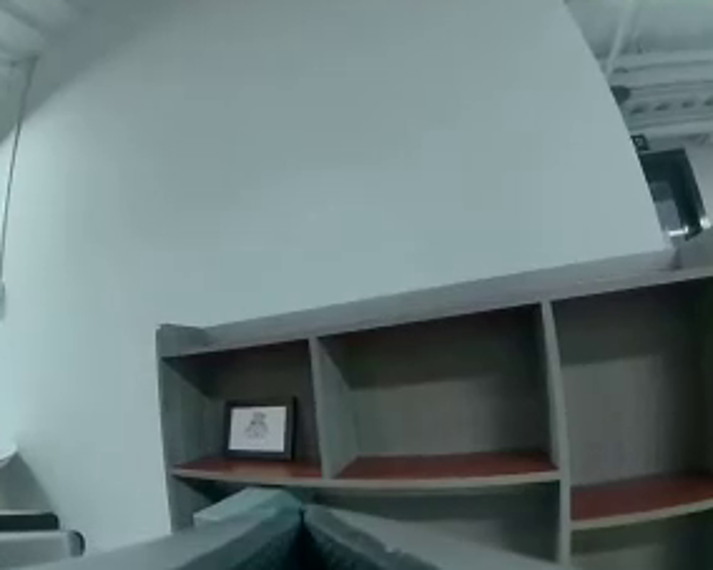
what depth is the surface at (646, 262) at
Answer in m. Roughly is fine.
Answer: 0.51 m
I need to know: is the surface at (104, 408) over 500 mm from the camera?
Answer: Yes
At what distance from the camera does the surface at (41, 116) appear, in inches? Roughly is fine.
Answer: 46 in
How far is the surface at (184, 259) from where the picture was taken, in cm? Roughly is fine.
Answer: 79 cm
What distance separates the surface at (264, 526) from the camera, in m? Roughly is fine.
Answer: 0.09 m
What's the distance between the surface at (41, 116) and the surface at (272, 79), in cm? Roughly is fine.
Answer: 114 cm
